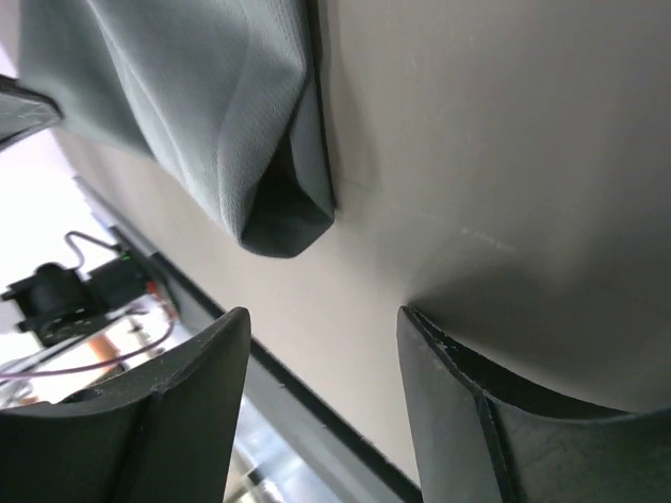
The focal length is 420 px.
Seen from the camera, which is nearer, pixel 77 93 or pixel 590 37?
pixel 590 37

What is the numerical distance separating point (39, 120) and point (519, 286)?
26.3 centimetres

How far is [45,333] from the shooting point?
47.6 centimetres

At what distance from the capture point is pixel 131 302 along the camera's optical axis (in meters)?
0.558

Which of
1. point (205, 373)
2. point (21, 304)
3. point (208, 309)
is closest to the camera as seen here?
point (205, 373)

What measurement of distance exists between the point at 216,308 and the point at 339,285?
25.9 cm

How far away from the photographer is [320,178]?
140mm

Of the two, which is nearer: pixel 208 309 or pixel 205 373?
pixel 205 373

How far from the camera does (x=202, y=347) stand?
0.100 metres

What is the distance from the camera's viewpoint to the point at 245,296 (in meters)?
0.296

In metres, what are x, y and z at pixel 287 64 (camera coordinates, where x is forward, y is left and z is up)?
(0.113, 0.013, 0.051)

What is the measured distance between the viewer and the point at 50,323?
474 millimetres

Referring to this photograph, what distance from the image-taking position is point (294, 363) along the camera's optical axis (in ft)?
0.940

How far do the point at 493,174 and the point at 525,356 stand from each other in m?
0.054

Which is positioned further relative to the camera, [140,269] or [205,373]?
[140,269]

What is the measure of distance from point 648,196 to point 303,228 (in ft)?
0.312

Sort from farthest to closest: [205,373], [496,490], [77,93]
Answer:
[77,93]
[205,373]
[496,490]

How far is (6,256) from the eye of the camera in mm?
733

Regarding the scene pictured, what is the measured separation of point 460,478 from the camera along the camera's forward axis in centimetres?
7.8

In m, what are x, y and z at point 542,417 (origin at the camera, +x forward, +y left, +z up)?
(0.049, -0.025, -0.020)

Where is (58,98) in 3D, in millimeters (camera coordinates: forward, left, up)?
(228, 153, 85)

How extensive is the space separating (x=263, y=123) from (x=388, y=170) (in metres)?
0.037

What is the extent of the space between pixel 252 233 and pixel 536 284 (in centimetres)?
8.5
